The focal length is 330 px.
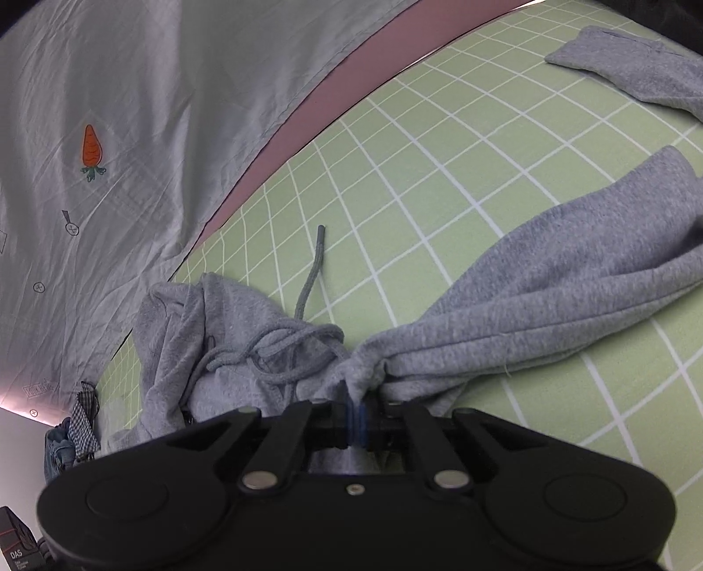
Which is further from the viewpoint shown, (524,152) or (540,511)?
(524,152)

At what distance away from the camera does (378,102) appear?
0.289m

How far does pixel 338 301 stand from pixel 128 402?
0.407m

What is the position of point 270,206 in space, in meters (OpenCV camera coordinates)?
(-0.091, -0.101, 0.320)

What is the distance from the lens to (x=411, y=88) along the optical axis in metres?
0.267

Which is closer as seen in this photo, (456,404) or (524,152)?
(456,404)

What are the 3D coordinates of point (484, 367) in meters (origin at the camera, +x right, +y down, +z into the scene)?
(0.044, 0.023, 0.109)

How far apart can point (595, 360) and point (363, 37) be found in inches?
14.32

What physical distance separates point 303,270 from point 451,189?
122 mm

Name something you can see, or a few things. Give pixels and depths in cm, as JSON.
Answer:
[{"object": "pink strip", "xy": [351, 88], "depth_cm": 30.3}]

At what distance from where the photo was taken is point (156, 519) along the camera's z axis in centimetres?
3.8

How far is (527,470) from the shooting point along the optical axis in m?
0.053

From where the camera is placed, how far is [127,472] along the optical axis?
0.155 feet

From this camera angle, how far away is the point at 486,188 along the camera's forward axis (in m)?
0.178

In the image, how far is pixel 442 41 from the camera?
0.271 m

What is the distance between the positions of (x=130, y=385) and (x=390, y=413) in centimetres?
48.5

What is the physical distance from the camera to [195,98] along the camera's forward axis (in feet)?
0.875

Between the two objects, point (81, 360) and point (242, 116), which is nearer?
point (242, 116)
